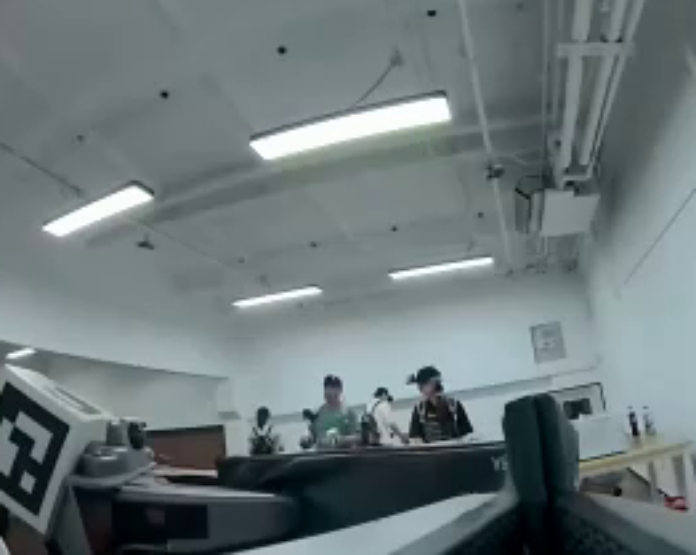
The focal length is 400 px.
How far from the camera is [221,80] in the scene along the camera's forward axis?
3.268 metres

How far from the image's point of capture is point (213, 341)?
6892 millimetres

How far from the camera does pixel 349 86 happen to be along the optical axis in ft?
10.658

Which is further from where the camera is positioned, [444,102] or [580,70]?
[444,102]

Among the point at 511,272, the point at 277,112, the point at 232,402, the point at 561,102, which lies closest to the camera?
the point at 561,102

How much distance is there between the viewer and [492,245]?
16.916 feet

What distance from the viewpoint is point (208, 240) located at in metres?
5.457

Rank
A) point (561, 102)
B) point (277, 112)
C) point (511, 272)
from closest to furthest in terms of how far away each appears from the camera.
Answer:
point (561, 102) → point (277, 112) → point (511, 272)

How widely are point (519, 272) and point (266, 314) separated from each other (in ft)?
13.217

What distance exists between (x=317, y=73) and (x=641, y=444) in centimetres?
375.0

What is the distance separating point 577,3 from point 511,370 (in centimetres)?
468.3

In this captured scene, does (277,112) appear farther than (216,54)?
Yes

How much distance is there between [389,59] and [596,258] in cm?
323.8

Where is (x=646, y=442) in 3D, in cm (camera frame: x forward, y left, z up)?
(220.1, -207.1, -125.2)

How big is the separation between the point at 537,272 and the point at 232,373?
513.8cm

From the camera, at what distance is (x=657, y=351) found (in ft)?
8.294

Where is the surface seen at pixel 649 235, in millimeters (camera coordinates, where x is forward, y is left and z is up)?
(2394, -2187, 366)

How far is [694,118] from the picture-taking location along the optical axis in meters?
1.442

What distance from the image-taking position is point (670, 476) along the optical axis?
2466 millimetres

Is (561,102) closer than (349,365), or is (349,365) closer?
(561,102)

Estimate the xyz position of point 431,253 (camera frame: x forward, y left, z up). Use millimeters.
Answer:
(5455, -1105, 333)

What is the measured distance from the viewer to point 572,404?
8.339 feet

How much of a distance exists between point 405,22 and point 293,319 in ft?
15.841
